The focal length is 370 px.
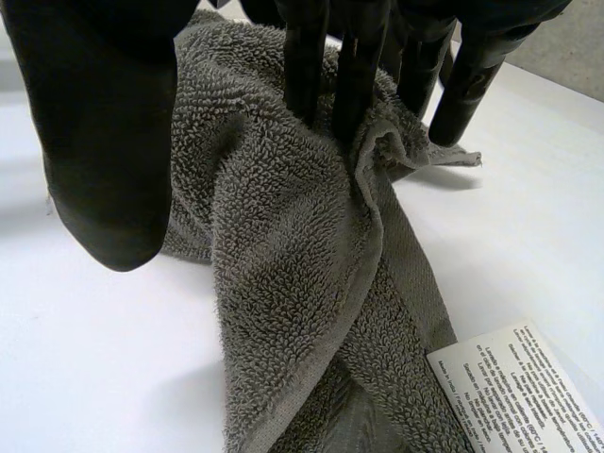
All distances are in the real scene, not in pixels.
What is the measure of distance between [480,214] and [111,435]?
28.3cm

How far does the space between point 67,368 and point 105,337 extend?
20mm

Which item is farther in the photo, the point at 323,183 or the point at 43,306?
the point at 43,306

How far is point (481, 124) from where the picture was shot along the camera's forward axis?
0.450m

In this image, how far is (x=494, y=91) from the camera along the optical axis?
57.5cm

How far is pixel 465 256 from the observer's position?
25.7cm

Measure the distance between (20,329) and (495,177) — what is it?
0.374 m

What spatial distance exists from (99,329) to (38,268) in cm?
6.0

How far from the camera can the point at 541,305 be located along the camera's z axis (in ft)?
0.757

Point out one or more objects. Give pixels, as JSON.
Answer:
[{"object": "white care label", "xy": [528, 386]}]

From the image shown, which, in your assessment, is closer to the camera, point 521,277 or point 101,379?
point 101,379

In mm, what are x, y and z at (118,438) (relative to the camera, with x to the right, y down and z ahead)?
(-74, 89, 152)

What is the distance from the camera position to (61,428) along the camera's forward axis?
0.498 ft

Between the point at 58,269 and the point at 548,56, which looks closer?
the point at 58,269

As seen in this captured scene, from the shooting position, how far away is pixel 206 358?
0.182 m

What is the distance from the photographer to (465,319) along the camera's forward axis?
215 millimetres

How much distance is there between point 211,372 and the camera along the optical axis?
0.582ft

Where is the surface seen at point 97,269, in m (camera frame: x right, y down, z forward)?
(-0.116, 0.027, 0.213)
